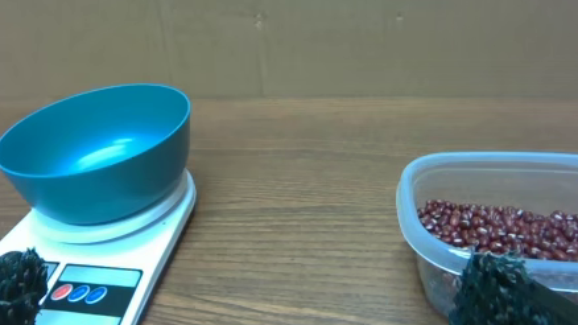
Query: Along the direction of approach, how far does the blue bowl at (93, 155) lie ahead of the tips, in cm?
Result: 31.1 cm
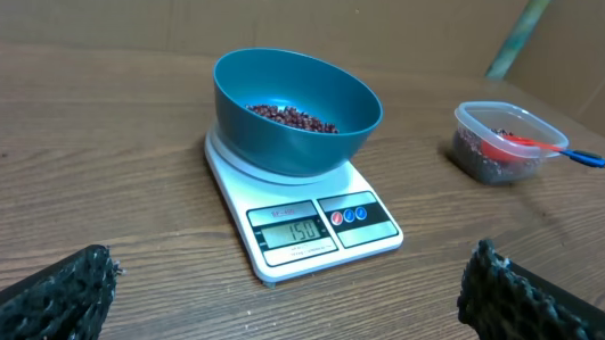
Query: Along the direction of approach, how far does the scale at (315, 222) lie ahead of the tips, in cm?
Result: 19.4 cm
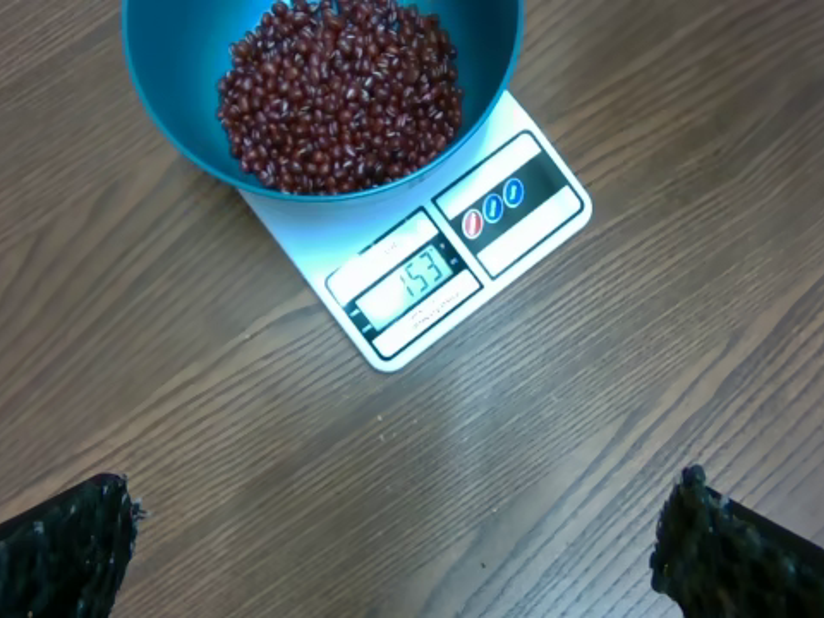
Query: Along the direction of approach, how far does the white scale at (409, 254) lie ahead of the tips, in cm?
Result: 21.3 cm
